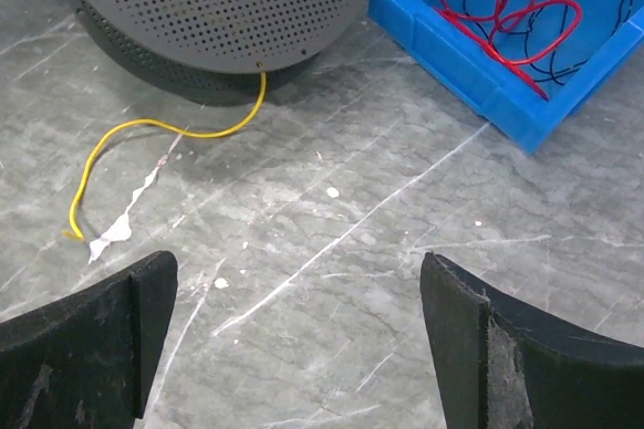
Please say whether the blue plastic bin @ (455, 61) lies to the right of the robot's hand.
yep
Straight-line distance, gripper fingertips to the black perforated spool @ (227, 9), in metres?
0.192 m
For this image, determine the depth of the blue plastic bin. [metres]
0.304 m
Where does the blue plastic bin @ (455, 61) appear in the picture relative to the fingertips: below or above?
above
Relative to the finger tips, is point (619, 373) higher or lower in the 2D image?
lower
